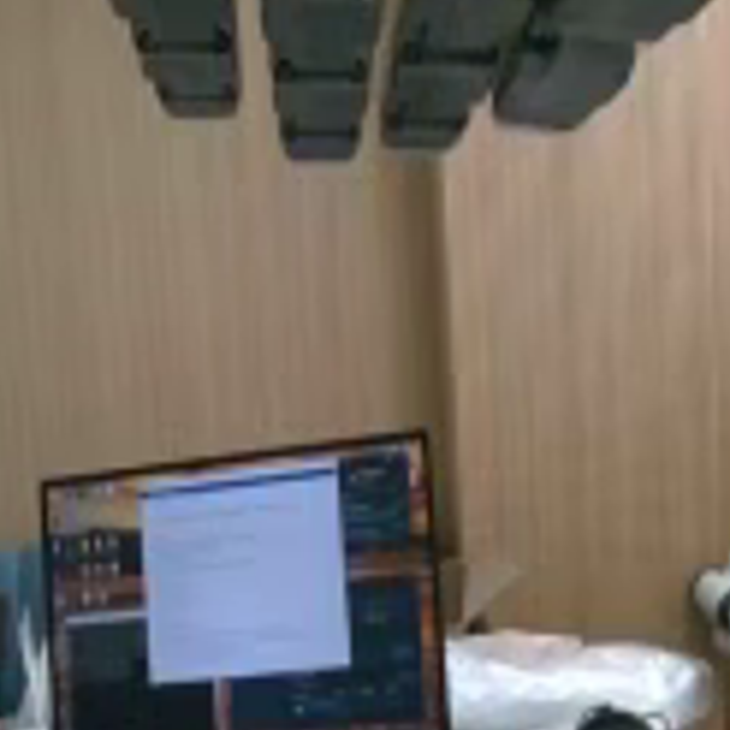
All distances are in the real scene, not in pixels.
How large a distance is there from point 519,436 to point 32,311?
5.350ft

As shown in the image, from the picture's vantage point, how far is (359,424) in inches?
109.51

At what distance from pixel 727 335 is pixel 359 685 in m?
2.12

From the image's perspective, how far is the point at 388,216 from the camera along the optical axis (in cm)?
280.1

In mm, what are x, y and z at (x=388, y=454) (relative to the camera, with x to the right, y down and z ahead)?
(29, 89, 1076)

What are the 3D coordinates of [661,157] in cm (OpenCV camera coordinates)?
(93.3, -49.0, 277.1)

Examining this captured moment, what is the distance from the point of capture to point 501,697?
1.12 meters

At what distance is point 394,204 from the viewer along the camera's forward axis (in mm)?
2804

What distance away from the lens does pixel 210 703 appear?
105.1 cm

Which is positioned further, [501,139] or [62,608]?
[501,139]

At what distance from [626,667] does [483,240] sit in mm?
1595

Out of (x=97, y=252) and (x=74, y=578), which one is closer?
(x=74, y=578)

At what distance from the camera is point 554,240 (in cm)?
270.4

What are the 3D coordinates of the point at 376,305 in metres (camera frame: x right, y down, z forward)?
(0.034, -0.146, 2.793)

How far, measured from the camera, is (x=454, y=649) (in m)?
1.15

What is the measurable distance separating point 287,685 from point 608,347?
191.2 cm

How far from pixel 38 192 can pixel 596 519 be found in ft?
6.57

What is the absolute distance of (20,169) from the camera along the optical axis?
2.65 m

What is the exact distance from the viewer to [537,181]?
2.70m

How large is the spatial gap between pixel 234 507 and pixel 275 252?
5.683 ft

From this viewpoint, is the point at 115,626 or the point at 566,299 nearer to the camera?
the point at 115,626
